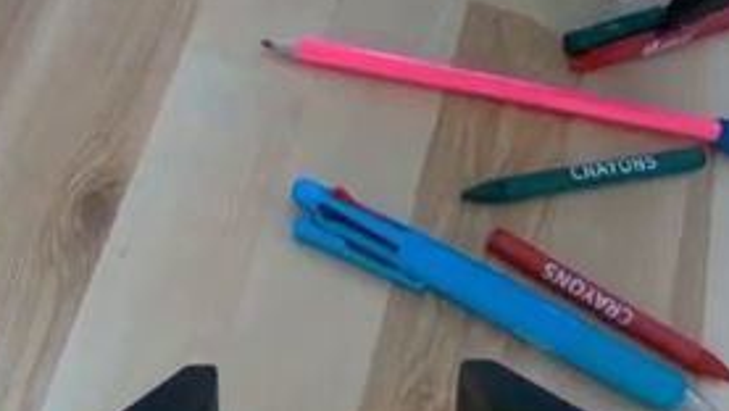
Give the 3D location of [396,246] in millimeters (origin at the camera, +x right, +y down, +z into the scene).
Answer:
(9, 13, 262)

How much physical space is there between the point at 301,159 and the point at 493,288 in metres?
0.072

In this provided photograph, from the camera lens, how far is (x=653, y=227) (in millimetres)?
297

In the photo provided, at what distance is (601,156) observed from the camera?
0.302 meters

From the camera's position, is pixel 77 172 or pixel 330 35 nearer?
pixel 77 172

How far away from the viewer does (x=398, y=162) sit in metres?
0.283

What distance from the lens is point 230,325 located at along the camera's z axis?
25.1cm

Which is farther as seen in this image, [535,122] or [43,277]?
[535,122]

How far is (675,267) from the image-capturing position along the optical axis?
0.963 ft

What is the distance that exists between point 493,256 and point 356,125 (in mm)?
61

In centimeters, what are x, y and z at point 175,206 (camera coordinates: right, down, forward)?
(-5.9, 0.1, 25.9)

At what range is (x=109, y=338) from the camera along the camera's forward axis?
0.240 metres

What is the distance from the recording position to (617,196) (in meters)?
0.298

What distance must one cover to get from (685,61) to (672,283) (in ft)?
0.279

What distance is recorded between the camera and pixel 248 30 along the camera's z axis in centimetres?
28.7

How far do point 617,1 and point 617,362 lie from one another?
0.451 feet
